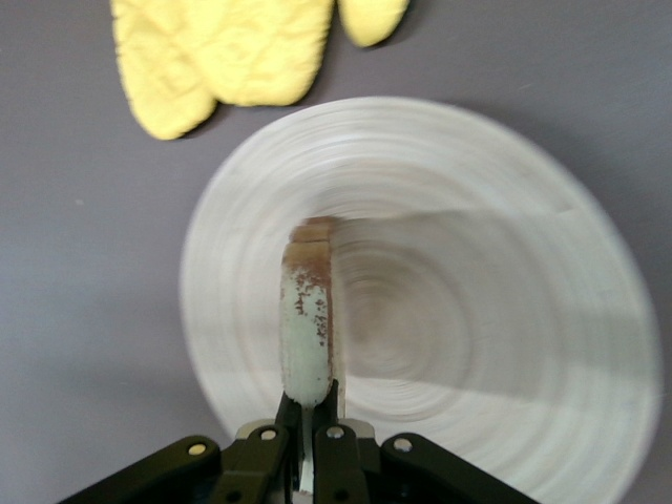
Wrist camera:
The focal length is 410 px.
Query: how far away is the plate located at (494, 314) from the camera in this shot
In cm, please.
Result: Somewhere near 23.9 cm.
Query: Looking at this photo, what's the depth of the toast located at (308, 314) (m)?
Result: The depth is 0.138 m.
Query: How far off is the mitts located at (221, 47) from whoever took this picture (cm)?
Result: Roughly 26.9 cm from the viewpoint.
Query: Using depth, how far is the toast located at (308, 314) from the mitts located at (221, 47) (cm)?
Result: roughly 21.6 cm
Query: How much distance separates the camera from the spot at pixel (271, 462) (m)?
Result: The camera is 0.103 m from the spot at pixel (271, 462).
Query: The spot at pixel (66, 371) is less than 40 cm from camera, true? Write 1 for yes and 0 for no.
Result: 0
